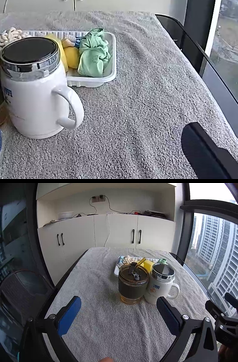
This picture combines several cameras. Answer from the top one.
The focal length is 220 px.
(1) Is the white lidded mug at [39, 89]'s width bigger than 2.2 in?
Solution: yes
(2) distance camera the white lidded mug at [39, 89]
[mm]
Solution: I'd estimate 256 mm.
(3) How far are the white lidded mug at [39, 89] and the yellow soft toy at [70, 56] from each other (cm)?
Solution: 18.0 cm or so.
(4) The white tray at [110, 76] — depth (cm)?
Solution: Somewhere near 37.0 cm.
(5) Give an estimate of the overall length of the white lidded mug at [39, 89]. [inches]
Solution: Best guess, 5.5 in.
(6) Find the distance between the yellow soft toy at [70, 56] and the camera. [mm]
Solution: Looks like 429 mm.
